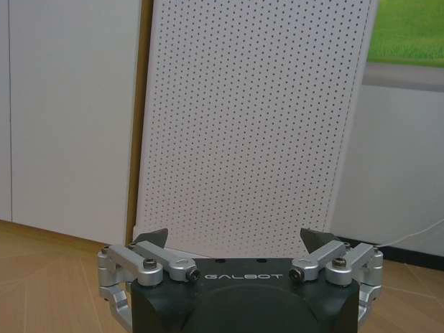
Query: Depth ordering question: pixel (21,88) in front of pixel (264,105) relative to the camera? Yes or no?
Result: No.
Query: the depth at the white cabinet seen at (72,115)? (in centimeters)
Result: 81.6
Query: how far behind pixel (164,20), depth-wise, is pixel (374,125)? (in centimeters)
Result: 37.8
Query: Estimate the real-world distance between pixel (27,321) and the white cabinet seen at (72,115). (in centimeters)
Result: 53.3
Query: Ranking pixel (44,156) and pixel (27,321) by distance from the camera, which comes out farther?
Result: pixel (44,156)
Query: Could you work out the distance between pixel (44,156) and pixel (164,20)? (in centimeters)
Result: 54.1
